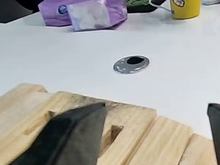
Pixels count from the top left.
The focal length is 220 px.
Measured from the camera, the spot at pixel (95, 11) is 21 inches away.
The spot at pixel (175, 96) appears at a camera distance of 10 inches.
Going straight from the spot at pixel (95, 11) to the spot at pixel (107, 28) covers 2 inches.
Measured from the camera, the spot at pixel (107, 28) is 22 inches away.
